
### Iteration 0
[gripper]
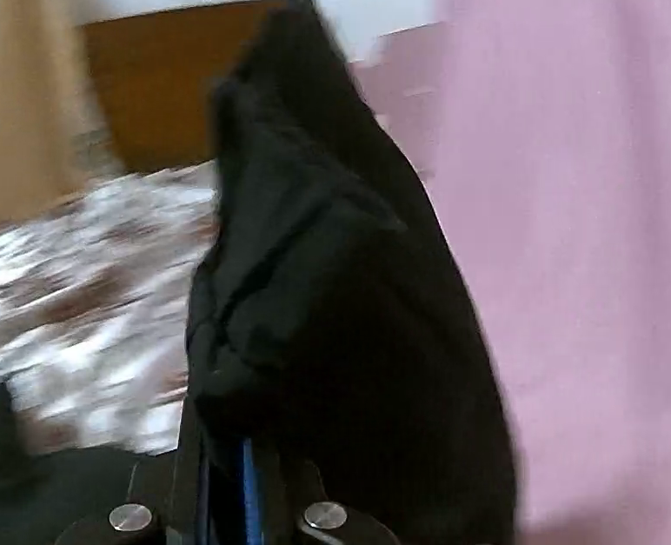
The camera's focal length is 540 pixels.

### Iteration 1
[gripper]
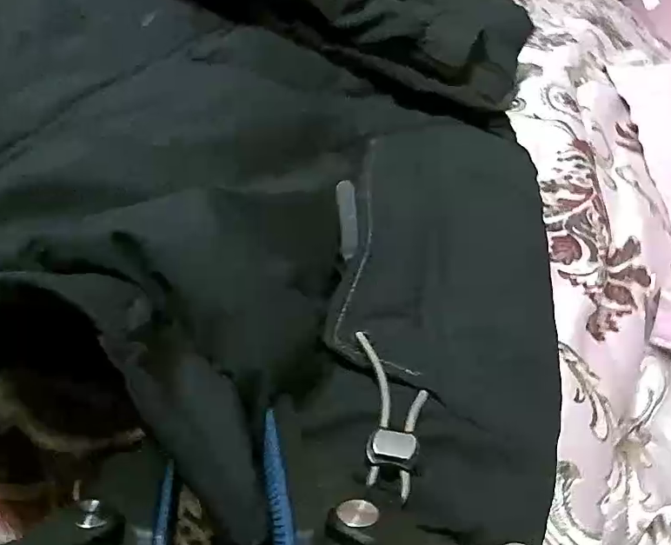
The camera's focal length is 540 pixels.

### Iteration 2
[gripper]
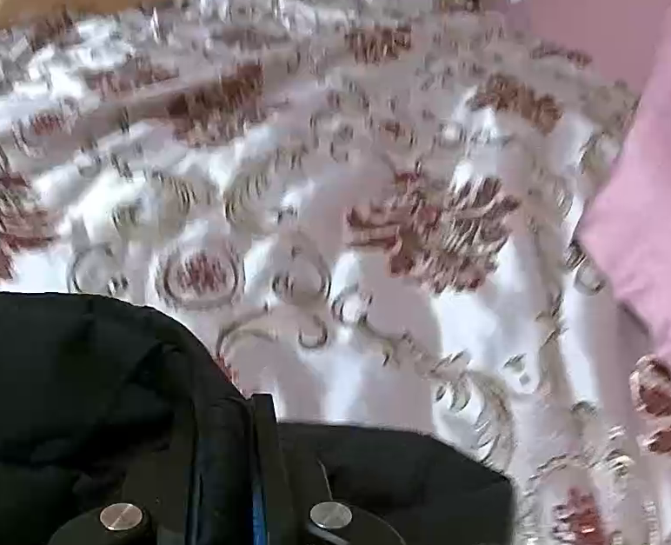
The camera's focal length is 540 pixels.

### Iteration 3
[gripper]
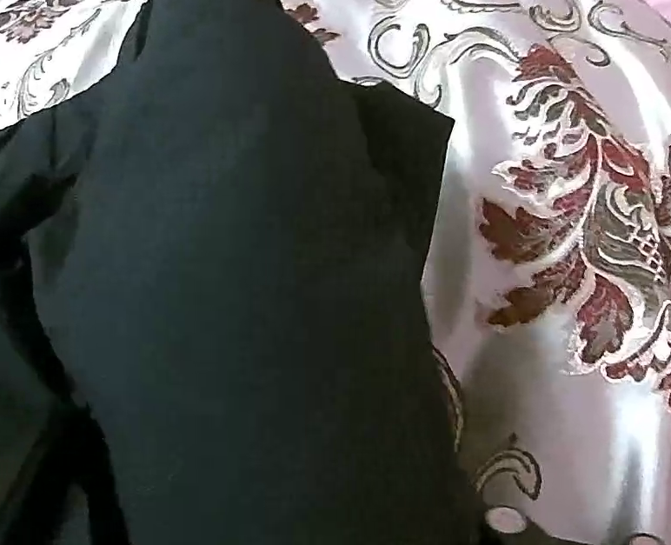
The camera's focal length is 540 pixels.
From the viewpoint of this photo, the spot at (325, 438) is 8.5 centimetres away.
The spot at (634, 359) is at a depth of 17.0 centimetres.
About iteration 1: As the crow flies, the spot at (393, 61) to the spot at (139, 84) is 20.4 centimetres.
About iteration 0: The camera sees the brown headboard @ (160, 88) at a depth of 140.2 centimetres.
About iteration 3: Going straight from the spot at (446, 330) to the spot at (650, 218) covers 10.0 centimetres.
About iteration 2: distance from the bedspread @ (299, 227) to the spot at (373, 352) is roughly 13.9 centimetres
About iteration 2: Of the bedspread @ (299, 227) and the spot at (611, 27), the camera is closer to the bedspread @ (299, 227).
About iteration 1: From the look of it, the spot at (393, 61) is 37.3 centimetres from the camera.
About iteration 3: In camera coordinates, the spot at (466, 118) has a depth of 25.4 centimetres.
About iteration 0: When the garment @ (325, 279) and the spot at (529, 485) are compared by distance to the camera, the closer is the garment @ (325, 279).
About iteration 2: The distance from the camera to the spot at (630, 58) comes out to 81.6 centimetres.
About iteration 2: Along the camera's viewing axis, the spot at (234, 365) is 30.5 centimetres out.
